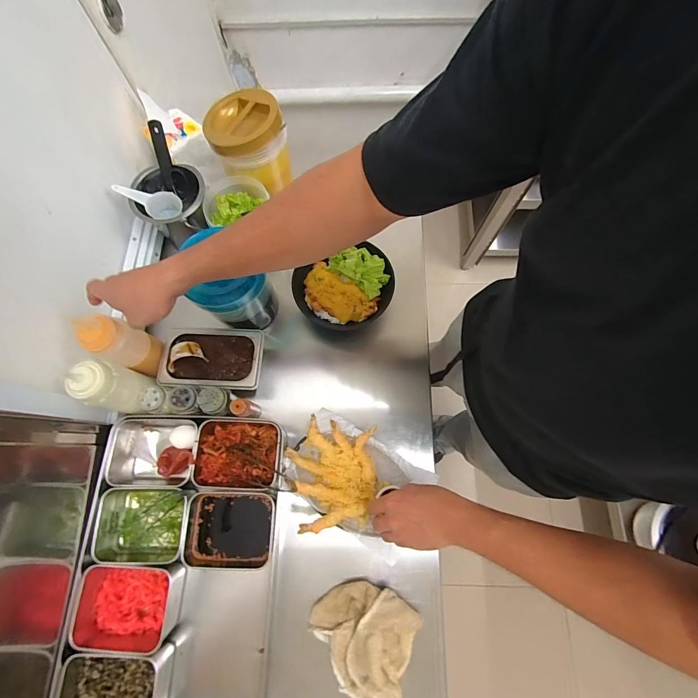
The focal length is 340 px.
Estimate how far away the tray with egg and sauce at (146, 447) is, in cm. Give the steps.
Edge pixels: (107, 452), (195, 452)
Actual size ≈ 15.0 cm
Size in pixels = 195 - 107 = 88 px
Depth = focal length * actual size / size in pixels = 340 * 15.0 / 88 = 58.0 cm
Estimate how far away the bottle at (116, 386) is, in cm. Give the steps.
Edge pixels: (64, 383), (147, 410)
Actual size ≈ 13.0 cm
Size in pixels = sqrt((147 - 64)^2 + (410 - 383)^2) = 87 px
Depth = focal length * actual size / size in pixels = 340 * 13.0 / 87 = 50.8 cm
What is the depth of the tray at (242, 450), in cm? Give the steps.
Edge pixels: (195, 457), (280, 456)
Actual size ≈ 14.1 cm
Size in pixels = sqrt((280 - 195)^2 + (457 - 456)^2) = 85 px
Depth = focal length * actual size / size in pixels = 340 * 14.1 / 85 = 56.4 cm
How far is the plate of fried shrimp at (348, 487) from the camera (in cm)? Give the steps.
Edge pixels: (310, 419), (435, 483)
Actual size ≈ 22.7 cm
Size in pixels = sqrt((435 - 310)^2 + (483 - 419)^2) = 140 px
Depth = focal length * actual size / size in pixels = 340 * 22.7 / 140 = 55.1 cm
